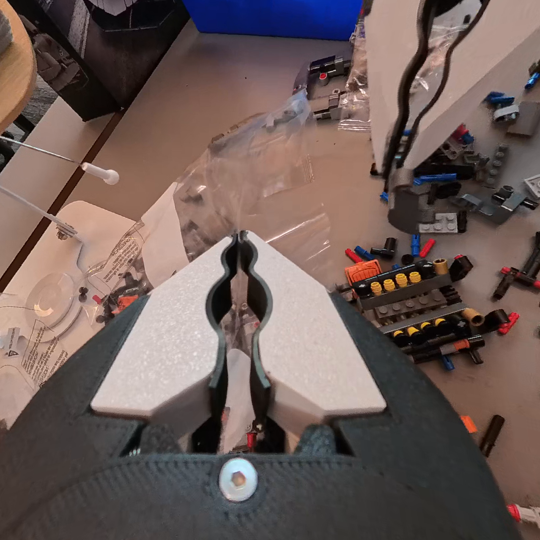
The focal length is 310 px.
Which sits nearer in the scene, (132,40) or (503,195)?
(503,195)

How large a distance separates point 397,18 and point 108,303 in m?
0.288

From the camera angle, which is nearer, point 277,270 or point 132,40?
point 277,270

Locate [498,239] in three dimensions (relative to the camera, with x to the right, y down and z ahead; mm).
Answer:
(155, -22, 229)

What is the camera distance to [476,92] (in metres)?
0.125

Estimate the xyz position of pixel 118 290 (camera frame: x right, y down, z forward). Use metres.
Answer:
(-0.147, 0.019, 0.279)

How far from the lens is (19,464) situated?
51 millimetres

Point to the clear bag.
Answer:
[255,179]

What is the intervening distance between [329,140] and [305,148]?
23 millimetres

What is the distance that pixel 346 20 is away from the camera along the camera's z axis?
1.042 ft

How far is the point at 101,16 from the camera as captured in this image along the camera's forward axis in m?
0.339

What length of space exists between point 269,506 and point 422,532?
0.022m

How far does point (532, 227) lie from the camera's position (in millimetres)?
226

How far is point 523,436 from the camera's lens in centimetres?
18.6

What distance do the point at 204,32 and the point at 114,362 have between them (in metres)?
0.503

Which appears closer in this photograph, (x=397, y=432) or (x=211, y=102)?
(x=397, y=432)

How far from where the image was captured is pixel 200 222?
0.286 meters

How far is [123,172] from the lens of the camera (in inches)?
13.97
